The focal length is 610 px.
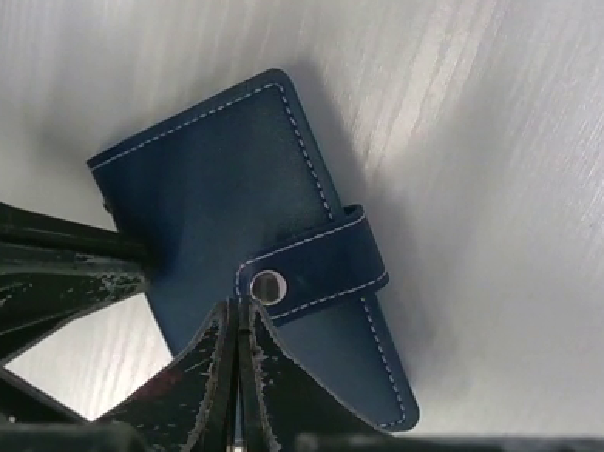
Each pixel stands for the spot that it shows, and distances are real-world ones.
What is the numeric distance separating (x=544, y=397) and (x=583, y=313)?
2.7 centimetres

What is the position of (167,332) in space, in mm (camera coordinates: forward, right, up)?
(193, -44, -35)

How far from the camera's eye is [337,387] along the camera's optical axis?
0.563 feet

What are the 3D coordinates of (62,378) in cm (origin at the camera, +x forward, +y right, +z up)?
(24.1, -9.9, -6.3)

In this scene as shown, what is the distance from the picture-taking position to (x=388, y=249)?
172 millimetres

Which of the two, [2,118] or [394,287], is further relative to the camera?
[2,118]

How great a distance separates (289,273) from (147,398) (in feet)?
0.26

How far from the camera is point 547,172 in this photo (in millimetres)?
151

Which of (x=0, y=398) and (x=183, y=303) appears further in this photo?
(x=0, y=398)

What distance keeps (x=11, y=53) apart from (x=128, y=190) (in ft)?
0.23

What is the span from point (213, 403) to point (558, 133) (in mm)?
108

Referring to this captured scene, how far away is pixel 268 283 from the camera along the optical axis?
6.41 inches

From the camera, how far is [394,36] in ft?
0.51

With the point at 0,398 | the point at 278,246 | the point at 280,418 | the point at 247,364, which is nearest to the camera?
the point at 280,418

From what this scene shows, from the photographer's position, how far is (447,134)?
15.7cm

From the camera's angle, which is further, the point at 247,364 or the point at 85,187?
the point at 85,187

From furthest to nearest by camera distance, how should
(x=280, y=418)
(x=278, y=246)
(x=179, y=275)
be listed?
1. (x=179, y=275)
2. (x=278, y=246)
3. (x=280, y=418)

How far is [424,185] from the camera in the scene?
0.16 meters

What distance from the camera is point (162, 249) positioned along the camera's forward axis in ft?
0.60

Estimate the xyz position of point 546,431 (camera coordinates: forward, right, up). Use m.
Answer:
(0.171, 0.067, -0.057)

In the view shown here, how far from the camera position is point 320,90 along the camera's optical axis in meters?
0.17

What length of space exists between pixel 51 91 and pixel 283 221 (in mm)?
97
